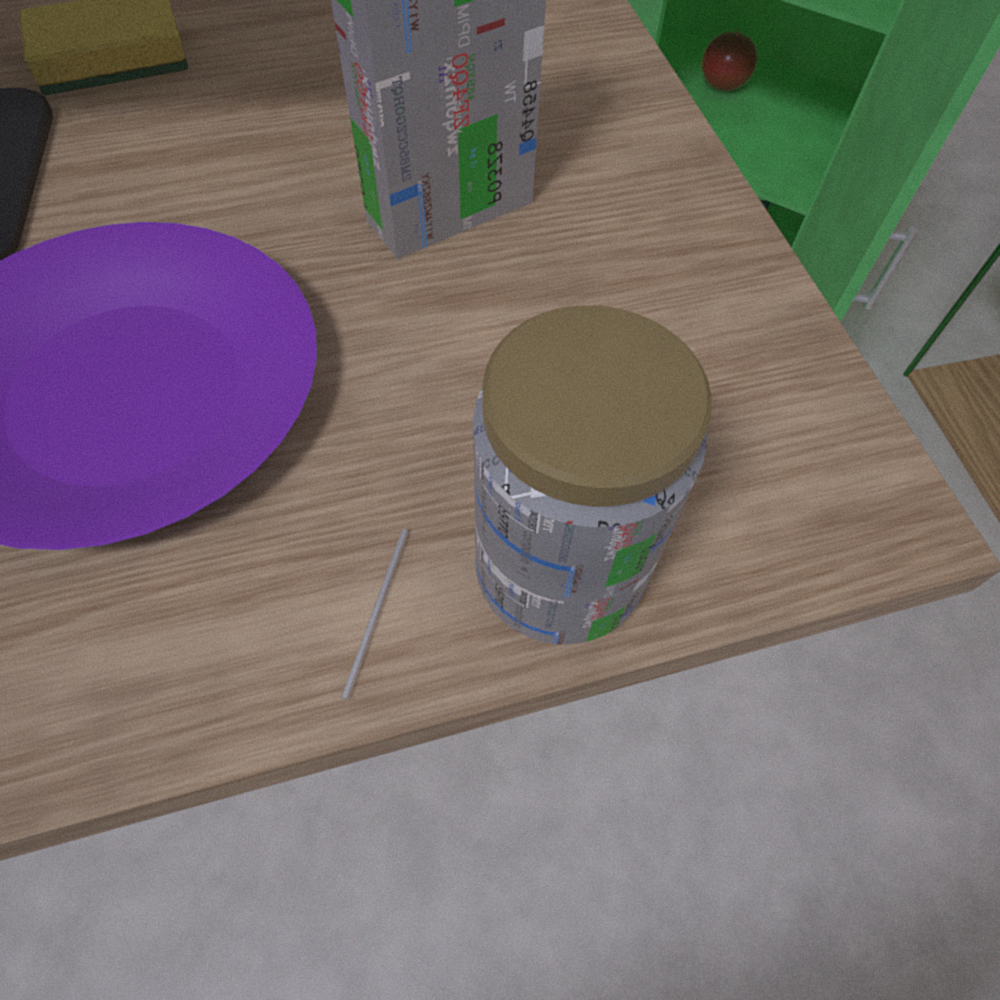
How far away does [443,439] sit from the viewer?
38.5cm

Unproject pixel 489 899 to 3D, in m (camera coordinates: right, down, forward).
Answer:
(-0.012, 0.455, 0.873)

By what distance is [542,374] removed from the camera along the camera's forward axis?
23.8cm

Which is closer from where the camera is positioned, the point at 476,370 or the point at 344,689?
the point at 344,689

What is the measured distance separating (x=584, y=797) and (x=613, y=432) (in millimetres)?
802

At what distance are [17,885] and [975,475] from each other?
1.386 metres

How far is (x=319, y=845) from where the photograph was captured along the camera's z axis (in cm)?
89.7

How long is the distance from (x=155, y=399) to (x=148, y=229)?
106 mm

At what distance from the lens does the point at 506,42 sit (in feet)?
1.239

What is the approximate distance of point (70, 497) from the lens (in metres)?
0.356

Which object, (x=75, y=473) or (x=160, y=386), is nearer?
(x=75, y=473)

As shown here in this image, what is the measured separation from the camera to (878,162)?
0.823 meters

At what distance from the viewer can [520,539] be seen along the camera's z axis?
25.7 cm

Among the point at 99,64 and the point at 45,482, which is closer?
the point at 45,482

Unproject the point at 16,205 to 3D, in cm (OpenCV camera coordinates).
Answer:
(-28.3, -17.3, 45.0)

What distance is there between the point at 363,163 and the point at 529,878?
78.3 centimetres

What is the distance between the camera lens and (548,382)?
0.775ft
